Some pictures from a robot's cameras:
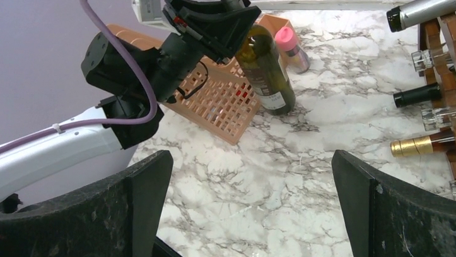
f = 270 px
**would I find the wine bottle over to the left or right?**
right

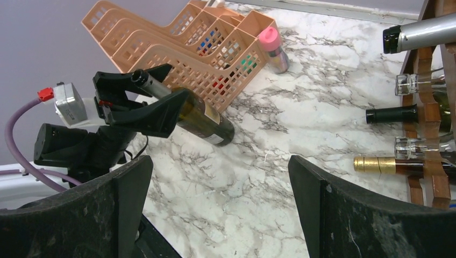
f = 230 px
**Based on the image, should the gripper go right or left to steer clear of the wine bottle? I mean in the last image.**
left

